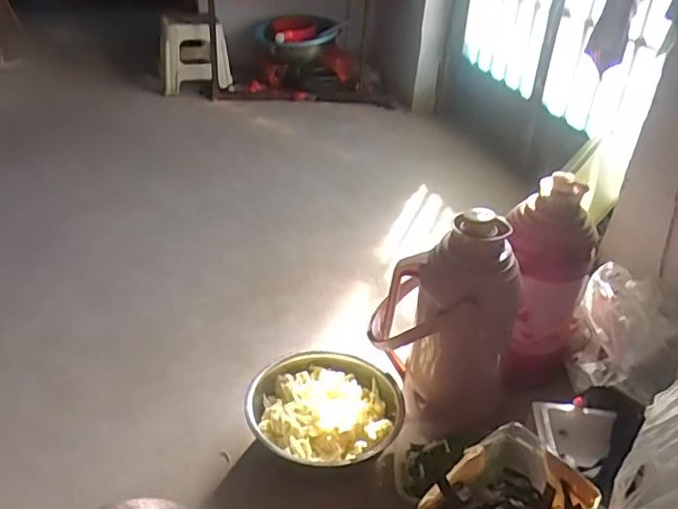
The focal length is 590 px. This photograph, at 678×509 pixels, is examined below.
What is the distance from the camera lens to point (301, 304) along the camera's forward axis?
1.232m

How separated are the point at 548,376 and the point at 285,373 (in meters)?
0.494

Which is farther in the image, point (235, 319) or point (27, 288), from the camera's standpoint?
point (27, 288)

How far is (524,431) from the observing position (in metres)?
0.716

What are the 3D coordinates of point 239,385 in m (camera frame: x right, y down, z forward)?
(-0.181, 0.238, 1.070)

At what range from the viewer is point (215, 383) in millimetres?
1065

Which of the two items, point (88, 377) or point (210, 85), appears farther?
point (210, 85)

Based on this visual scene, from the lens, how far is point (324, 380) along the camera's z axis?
0.966m

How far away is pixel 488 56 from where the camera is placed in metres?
1.979

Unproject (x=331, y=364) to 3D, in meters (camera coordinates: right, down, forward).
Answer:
(-0.013, 0.188, 1.006)

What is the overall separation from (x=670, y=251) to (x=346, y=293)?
637 mm

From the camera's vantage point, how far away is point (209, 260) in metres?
1.390

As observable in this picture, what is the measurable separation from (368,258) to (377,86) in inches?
46.56

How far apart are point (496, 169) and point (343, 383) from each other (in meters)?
1.043

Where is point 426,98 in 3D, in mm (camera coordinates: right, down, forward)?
(319, -573, 2159)

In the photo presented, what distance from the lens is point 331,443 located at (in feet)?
2.872

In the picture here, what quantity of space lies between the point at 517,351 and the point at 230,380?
513 mm

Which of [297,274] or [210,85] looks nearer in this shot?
[297,274]

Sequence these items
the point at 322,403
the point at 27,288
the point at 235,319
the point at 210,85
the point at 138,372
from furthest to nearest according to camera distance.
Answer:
the point at 210,85 → the point at 27,288 → the point at 235,319 → the point at 138,372 → the point at 322,403

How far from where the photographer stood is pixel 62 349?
41.93 inches

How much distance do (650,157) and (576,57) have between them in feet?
1.765

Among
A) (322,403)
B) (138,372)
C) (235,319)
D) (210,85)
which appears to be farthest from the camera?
(210,85)

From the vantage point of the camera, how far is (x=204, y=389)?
105.8 cm
